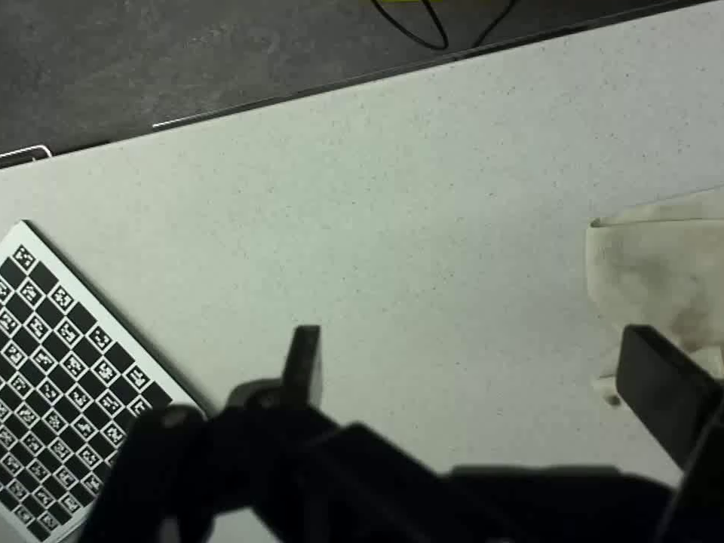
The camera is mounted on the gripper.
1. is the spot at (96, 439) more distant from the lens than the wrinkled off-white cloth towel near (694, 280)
Yes
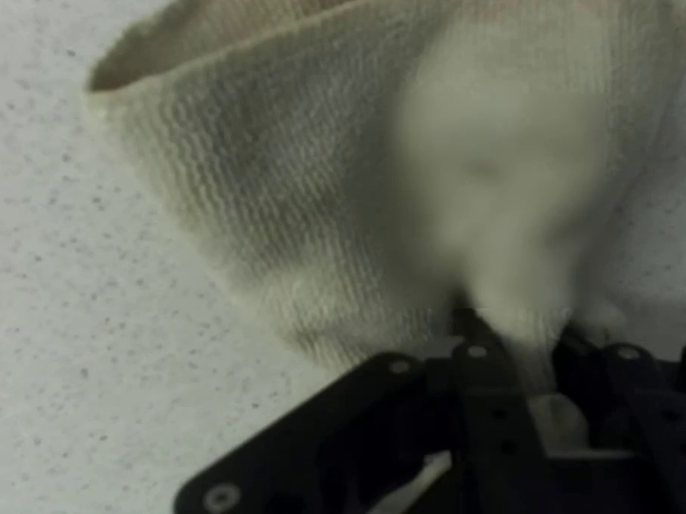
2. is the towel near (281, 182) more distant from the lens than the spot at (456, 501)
Yes
